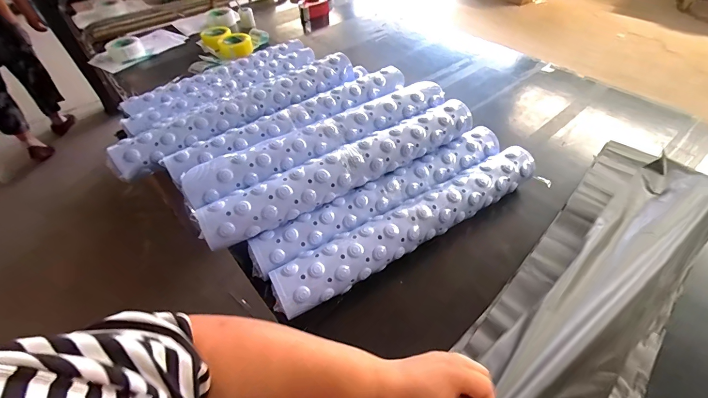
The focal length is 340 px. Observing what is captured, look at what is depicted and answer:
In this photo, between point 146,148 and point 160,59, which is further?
point 160,59

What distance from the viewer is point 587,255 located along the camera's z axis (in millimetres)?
528

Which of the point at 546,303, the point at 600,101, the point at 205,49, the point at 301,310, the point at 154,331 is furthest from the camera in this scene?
the point at 205,49

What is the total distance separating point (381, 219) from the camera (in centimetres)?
65.5

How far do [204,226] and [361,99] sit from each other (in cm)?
49.0

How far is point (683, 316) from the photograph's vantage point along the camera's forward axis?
581 mm

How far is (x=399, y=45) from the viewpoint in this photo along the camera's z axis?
4.431ft

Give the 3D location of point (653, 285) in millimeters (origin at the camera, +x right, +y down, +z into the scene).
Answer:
(428, 124, 486)

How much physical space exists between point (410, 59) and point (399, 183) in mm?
725

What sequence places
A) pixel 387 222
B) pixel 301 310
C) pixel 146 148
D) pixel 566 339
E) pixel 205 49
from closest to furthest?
1. pixel 566 339
2. pixel 301 310
3. pixel 387 222
4. pixel 146 148
5. pixel 205 49

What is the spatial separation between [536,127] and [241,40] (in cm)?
109.1

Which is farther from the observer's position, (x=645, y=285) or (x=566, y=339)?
(x=645, y=285)

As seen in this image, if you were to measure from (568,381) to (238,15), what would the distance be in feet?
5.734

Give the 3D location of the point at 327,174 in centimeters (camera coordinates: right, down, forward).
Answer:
(-5.1, -4.6, 63.9)

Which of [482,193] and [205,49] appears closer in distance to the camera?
[482,193]

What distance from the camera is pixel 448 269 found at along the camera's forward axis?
0.678 meters

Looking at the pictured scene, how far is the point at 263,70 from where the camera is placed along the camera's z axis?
1057mm

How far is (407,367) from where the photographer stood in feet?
1.125

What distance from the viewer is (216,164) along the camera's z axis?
2.109ft

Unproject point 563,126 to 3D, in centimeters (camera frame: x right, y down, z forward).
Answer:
(59.8, -20.7, 97.1)

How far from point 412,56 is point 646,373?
43.99 inches

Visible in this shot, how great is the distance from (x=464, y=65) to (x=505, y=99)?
0.803ft

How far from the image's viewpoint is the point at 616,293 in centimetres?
47.0
